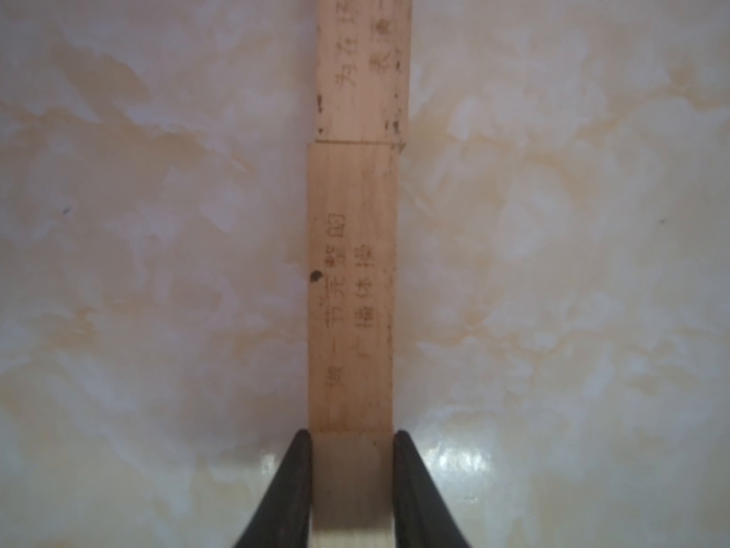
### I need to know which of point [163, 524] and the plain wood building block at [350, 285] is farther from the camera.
point [163, 524]

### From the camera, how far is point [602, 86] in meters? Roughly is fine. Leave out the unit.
0.10

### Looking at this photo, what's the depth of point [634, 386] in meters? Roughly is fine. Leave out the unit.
0.11

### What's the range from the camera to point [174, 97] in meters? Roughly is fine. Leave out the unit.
0.09

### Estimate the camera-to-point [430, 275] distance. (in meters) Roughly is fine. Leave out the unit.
0.10

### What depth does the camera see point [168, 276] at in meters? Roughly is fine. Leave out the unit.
0.09

